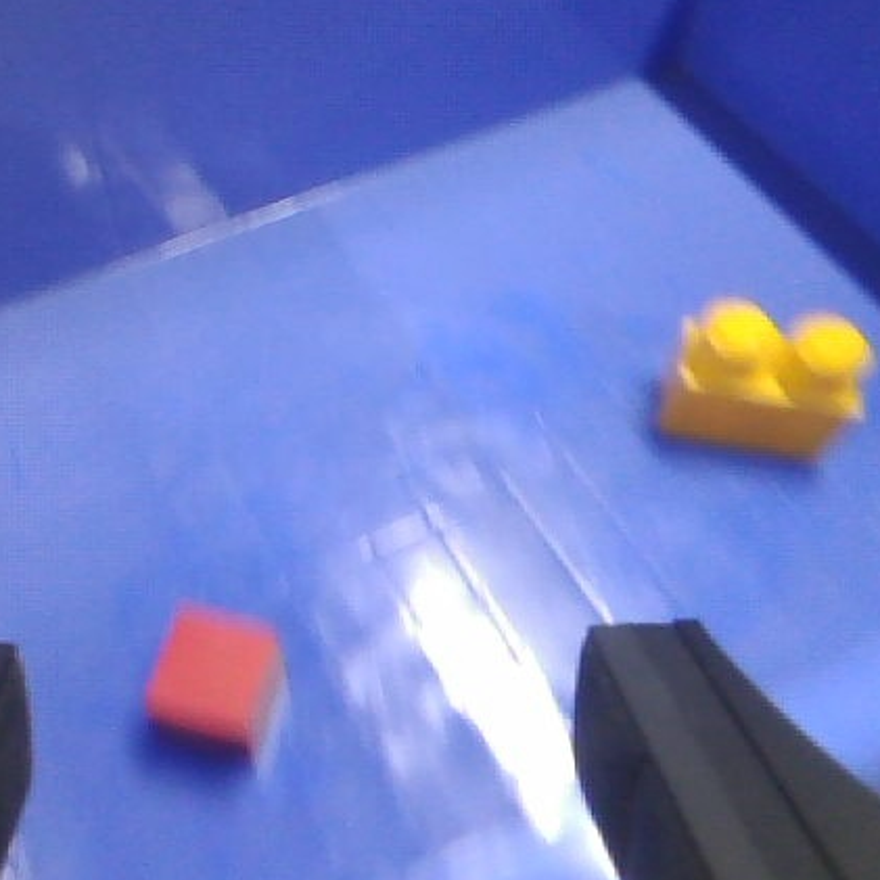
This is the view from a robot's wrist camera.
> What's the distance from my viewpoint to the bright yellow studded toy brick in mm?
Roughly 371 millimeters
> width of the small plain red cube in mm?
Roughly 39 millimeters
